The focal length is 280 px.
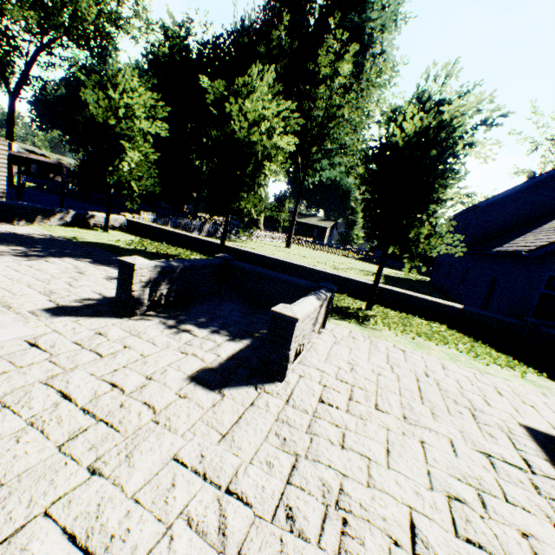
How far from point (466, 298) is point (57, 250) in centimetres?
2058

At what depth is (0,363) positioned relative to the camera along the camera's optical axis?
3256 mm

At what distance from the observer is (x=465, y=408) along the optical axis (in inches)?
184

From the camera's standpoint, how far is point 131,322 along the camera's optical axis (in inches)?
199

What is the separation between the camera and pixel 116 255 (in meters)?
9.94

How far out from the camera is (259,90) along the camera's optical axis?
10.5m

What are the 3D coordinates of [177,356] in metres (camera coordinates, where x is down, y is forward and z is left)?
(1.22, 4.25, 1.54)

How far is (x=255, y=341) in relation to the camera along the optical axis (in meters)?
5.43

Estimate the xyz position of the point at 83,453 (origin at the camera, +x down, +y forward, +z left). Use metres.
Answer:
(1.53, 2.40, 1.68)

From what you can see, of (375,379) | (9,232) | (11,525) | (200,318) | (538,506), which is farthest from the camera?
(9,232)

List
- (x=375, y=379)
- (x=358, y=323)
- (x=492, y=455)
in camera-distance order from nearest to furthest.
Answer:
1. (x=492, y=455)
2. (x=375, y=379)
3. (x=358, y=323)

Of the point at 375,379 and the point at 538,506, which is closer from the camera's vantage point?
the point at 538,506

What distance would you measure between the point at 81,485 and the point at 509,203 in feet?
84.7

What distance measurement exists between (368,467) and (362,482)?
0.23 meters

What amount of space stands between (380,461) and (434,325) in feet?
27.0

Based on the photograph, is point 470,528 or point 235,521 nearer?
point 235,521

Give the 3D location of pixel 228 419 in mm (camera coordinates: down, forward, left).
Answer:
(1632, 3193, 564)

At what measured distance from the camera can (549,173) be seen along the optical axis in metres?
18.3

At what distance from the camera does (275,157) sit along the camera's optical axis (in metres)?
10.3

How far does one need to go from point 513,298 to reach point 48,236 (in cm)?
1892

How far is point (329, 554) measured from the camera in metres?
2.06

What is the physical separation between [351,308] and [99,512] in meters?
8.72

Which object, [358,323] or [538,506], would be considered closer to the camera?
[538,506]
